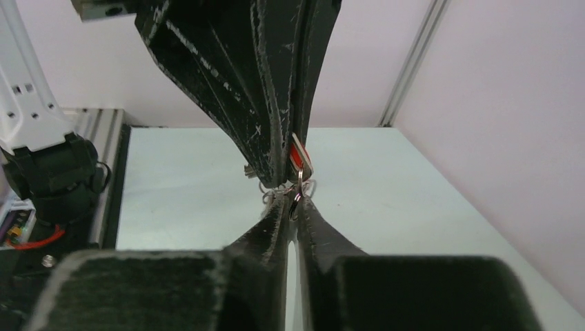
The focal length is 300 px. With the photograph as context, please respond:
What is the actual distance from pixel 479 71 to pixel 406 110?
0.232m

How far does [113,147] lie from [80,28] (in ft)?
0.756

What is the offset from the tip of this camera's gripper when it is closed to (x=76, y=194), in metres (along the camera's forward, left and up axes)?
(0.250, 0.297, -0.021)

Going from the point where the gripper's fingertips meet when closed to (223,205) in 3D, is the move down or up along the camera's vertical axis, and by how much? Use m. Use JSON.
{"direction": "down", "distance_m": 0.051}

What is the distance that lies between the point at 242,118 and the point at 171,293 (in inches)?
3.89

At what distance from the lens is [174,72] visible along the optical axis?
119 mm

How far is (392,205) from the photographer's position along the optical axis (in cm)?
61.3

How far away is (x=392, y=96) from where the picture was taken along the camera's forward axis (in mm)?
883

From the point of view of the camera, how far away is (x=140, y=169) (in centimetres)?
54.7

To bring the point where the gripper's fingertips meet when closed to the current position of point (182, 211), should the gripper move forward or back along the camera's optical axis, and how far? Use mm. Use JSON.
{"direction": "forward", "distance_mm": 342}

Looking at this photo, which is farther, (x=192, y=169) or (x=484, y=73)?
(x=484, y=73)

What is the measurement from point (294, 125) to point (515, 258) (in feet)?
2.131

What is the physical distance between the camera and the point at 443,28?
725 mm

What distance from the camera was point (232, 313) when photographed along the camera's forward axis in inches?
1.22

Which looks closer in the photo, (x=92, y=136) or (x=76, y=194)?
(x=76, y=194)

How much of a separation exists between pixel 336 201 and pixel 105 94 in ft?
1.807

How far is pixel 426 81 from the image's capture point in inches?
30.94

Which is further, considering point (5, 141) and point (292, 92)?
point (5, 141)

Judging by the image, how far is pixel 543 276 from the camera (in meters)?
0.547

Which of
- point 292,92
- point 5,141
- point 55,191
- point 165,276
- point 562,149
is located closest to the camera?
point 165,276

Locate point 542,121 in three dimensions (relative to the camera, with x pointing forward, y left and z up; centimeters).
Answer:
(54.1, -45.7, 8.4)

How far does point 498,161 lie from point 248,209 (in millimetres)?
527

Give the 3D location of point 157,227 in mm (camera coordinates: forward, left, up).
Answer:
(459, 213, -94)

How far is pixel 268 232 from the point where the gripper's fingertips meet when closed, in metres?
0.056

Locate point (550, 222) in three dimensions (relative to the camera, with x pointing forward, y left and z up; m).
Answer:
(0.537, -0.467, -0.102)

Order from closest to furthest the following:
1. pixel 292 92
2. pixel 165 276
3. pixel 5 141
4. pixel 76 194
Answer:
pixel 165 276 → pixel 292 92 → pixel 5 141 → pixel 76 194

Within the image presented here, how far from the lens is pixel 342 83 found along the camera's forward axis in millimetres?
809
